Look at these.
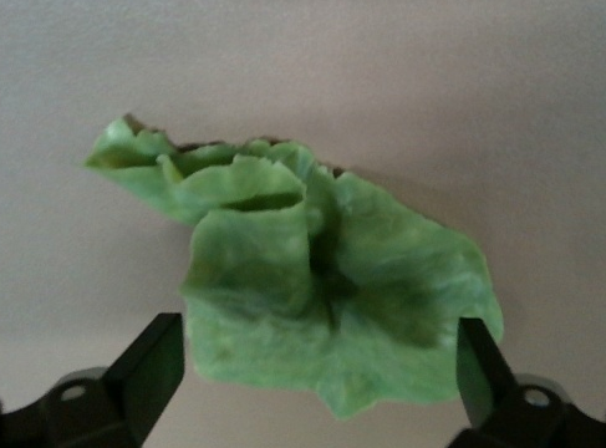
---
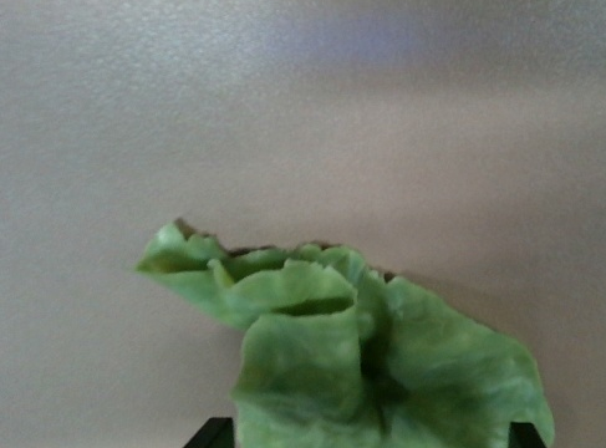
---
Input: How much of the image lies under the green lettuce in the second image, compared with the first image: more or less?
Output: less
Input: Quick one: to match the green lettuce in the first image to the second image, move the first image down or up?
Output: down
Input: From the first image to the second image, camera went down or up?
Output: up
